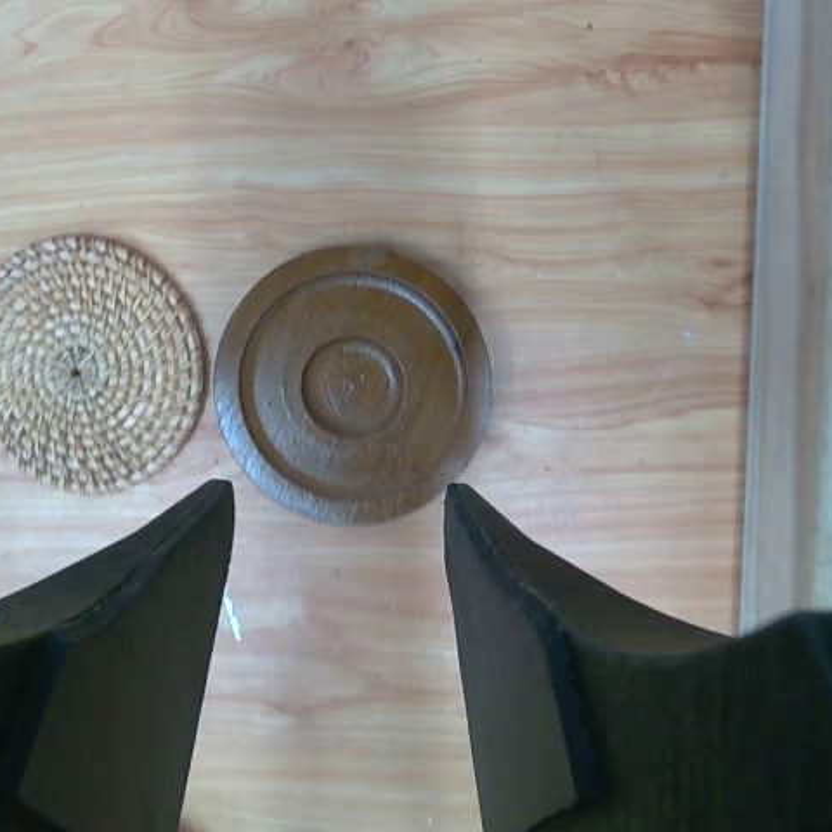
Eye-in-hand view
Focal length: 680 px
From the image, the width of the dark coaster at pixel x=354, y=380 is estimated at 10.9 cm.
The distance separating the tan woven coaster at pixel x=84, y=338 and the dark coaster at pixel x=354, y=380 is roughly 11.4 cm.
